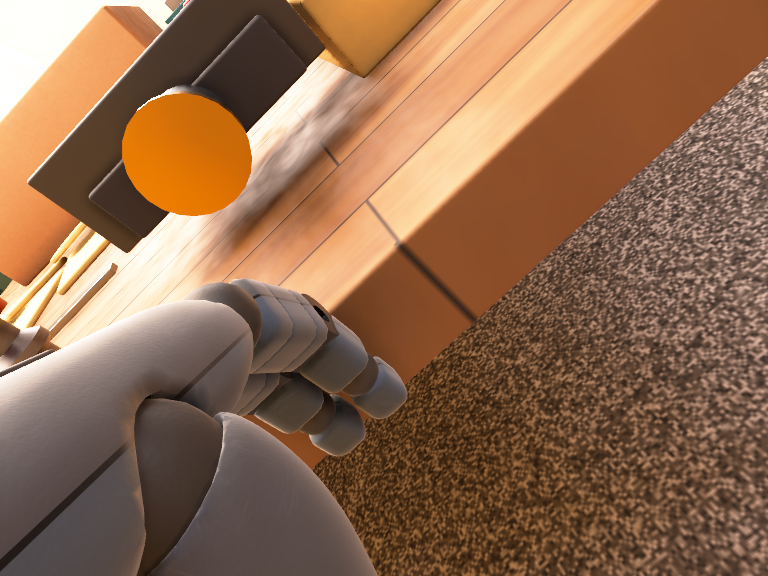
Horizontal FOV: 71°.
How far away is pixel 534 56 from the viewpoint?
0.211 meters

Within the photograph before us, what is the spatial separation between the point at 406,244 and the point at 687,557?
761 mm

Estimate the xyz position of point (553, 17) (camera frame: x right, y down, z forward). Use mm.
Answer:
(69, -110, 221)

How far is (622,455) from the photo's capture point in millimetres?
863

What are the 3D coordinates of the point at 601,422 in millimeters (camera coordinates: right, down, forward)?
(369, 228, 920)

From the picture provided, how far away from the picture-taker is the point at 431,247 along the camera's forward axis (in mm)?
196

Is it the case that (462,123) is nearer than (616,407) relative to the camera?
Yes

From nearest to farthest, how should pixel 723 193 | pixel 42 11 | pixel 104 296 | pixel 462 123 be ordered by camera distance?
pixel 462 123 < pixel 104 296 < pixel 723 193 < pixel 42 11

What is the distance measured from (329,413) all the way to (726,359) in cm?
87.5

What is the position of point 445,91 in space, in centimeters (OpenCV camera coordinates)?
(2.8, -9.1, 25.0)

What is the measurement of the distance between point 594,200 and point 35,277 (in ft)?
4.031

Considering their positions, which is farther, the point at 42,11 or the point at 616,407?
the point at 42,11

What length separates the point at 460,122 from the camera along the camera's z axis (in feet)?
0.717

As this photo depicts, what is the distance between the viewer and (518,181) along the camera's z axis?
19.3 centimetres

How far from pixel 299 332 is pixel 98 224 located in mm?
216

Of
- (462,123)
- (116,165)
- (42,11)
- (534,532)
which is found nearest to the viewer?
(462,123)

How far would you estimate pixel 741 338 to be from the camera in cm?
85.1

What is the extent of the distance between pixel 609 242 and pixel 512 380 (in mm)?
365

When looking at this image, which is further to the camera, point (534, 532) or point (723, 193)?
point (723, 193)

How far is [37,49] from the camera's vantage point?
226.7cm

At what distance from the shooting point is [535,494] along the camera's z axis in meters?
0.920

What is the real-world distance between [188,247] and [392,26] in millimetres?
209

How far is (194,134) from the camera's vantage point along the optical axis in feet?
0.743
